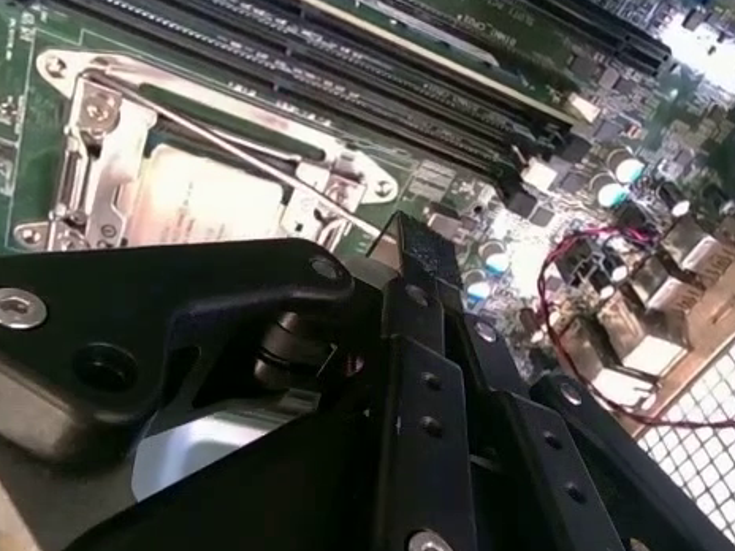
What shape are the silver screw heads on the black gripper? The screw heads are round.
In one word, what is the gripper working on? Motherboard
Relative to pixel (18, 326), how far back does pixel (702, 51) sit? 10.6cm.
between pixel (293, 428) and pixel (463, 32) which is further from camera Pixel (463, 32).
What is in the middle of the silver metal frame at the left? A processor chip
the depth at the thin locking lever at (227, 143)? 17.8cm.
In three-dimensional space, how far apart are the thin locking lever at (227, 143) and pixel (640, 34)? 11.7cm.
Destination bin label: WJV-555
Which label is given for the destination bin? The destination bin label is WJV-555.
